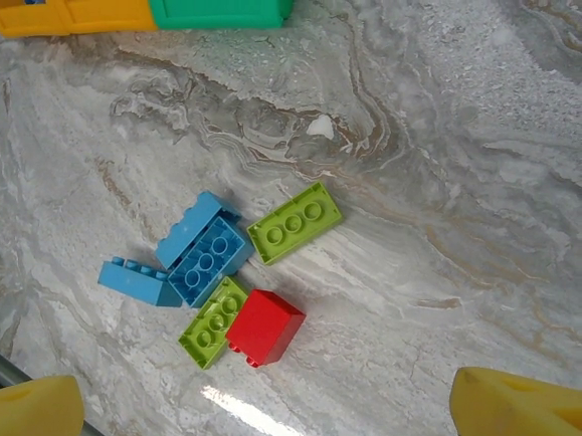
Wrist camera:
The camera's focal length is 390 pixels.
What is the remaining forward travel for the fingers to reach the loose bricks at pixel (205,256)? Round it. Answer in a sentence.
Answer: Ignoring sideways offset, the loose bricks at pixel (205,256) is ahead of the fingertips along the tool axis by 0.19m.
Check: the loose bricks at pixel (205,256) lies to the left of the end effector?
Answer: yes
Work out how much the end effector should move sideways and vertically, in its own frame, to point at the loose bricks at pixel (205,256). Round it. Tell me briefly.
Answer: Move the gripper 0.04m left and 0.06m down.
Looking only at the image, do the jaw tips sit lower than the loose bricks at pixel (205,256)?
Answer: Yes.
